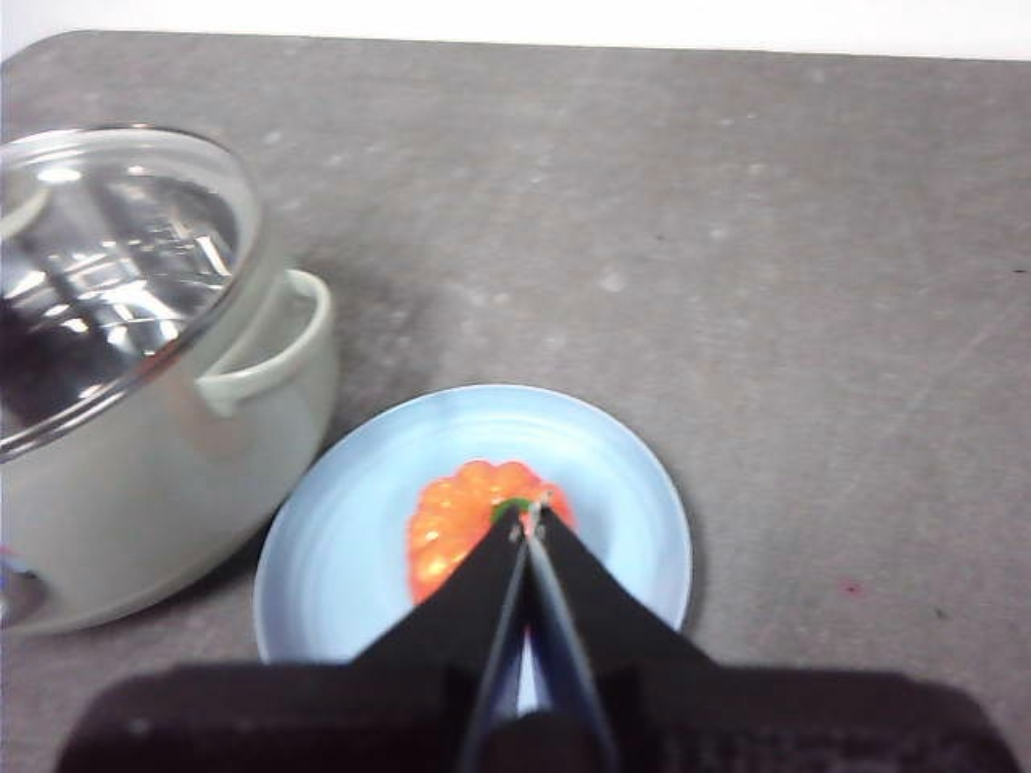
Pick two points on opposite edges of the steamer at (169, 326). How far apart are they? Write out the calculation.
Real size ≈ 23.7 cm
Edge pixels: (169, 131), (169, 596)
Size in the image = 596 - 131 = 465 px
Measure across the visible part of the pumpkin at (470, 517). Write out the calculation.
Real size ≈ 6.8 cm
Edge pixels: (406, 551), (545, 480)
Size in the image = √((545 - 406)² + (551 - 480)²) = 156 px
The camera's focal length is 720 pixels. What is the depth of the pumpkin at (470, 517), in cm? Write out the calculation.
Depth = focal length × real size / size in the image = 720 × 6.8 / 156 = 31.4 cm
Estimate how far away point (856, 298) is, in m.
0.45
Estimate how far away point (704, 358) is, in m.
0.43
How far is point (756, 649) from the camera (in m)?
0.32
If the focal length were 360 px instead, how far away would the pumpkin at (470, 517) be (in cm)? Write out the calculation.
Depth = focal length × real size / size in the image = 360 × 6.8 / 156 = 15.7 cm
